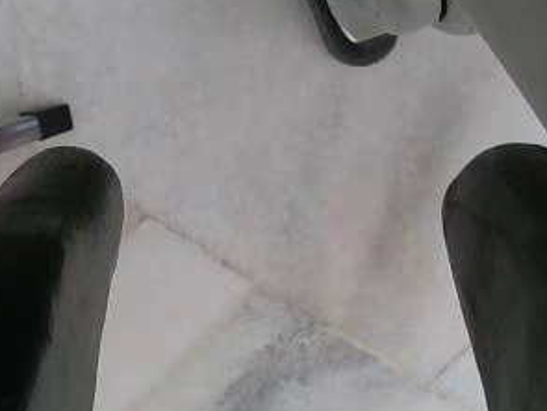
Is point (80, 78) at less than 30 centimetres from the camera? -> no
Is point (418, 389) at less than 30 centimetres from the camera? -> no
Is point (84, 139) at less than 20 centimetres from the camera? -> no
